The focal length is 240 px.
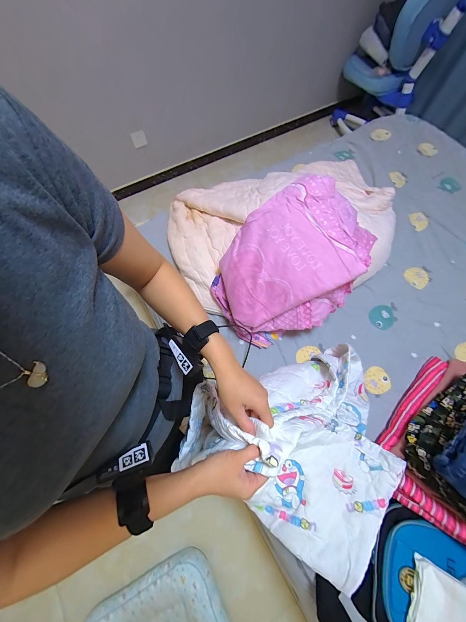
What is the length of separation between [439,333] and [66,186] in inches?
45.41

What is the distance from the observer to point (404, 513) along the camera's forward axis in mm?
652

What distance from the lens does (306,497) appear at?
0.662 meters

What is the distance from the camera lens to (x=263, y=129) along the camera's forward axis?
7.047 ft

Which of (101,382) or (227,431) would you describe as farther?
(227,431)

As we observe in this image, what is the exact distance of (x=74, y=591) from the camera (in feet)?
3.164

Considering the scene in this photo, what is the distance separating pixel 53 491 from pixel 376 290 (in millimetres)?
1064

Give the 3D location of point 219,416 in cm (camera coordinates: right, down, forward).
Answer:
(-2.4, 17.8, 40.5)

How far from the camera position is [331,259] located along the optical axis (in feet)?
2.235

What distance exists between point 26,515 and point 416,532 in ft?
2.864

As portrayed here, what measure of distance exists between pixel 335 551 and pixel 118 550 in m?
0.999

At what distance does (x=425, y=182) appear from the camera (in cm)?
112.9

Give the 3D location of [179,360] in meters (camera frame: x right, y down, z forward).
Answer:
(-0.092, 0.085, 0.409)

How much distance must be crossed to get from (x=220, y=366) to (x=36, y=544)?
0.267 metres

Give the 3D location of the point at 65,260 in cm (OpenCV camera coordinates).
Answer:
(-14.1, -4.3, 20.0)

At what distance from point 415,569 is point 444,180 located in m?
1.456

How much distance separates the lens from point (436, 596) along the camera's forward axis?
54.1 cm

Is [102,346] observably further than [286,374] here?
No

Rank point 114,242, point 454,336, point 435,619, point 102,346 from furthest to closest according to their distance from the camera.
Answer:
1. point 454,336
2. point 435,619
3. point 114,242
4. point 102,346

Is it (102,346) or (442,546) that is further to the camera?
(442,546)

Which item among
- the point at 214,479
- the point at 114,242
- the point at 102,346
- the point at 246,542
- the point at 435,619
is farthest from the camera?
the point at 246,542

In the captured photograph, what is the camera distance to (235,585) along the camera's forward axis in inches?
38.21

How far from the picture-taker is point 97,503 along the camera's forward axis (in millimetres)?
293
